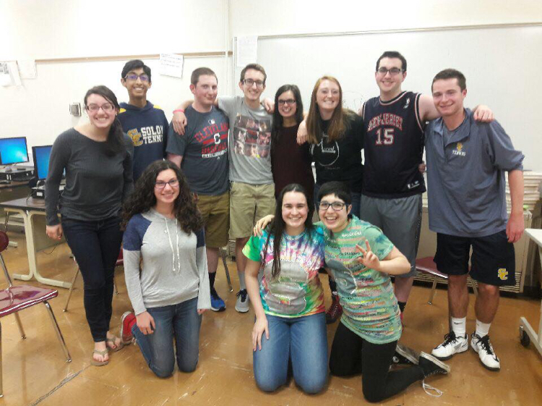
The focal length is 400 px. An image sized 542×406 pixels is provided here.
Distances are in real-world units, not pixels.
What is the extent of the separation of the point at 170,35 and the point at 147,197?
2.67m

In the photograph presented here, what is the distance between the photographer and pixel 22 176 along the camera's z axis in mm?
4660

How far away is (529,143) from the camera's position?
317 cm

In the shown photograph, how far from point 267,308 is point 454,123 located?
4.50 feet

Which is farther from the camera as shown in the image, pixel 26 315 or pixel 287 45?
pixel 287 45

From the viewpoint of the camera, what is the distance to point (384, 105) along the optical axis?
226 cm

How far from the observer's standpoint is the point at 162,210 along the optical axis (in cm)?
209

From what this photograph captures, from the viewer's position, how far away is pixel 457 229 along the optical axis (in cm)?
218

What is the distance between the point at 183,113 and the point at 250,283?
1.17 meters

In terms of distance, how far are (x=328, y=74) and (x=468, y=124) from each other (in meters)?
1.74

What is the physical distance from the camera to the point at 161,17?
409cm

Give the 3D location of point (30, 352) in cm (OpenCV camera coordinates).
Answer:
(-141, 87, 235)

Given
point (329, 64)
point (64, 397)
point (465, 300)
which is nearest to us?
point (64, 397)

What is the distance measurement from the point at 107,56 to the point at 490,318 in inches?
172

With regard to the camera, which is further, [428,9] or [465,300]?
[428,9]

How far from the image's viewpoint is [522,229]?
6.74ft

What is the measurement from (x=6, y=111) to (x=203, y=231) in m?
4.49

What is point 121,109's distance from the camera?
2.51 metres

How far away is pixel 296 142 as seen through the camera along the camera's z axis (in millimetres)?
2539

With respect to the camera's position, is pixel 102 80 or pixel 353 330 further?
pixel 102 80

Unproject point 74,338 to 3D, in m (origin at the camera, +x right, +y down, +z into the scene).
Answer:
(-1.22, 0.84, 2.49)

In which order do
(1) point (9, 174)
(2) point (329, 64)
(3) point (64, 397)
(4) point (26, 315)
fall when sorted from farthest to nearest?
(1) point (9, 174) → (2) point (329, 64) → (4) point (26, 315) → (3) point (64, 397)

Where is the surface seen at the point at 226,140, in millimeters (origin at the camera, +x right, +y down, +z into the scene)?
(-297, -420, 2678)
